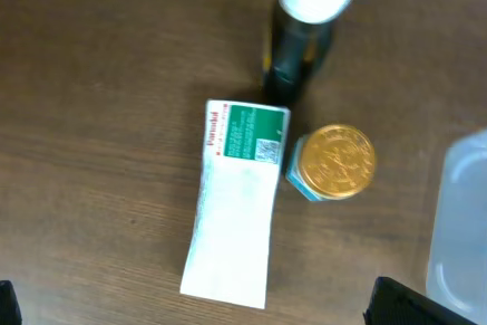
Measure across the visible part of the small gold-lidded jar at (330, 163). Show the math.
Real span ≈ 3.8 cm
Opposite edges: (315, 132), (346, 196)
Span in pixels = sqrt((346 - 315)^2 + (196 - 132)^2) = 71 px
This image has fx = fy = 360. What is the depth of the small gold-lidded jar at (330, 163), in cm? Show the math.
Depth = focal length * real span / span in pixels = 360 * 3.8 / 71 = 19.3 cm
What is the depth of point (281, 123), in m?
0.221
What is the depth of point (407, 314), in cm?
7.9
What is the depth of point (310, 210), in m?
0.242
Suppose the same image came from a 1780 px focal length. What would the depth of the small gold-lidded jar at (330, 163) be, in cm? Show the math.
Depth = focal length * real span / span in pixels = 1780 * 3.8 / 71 = 95.3 cm
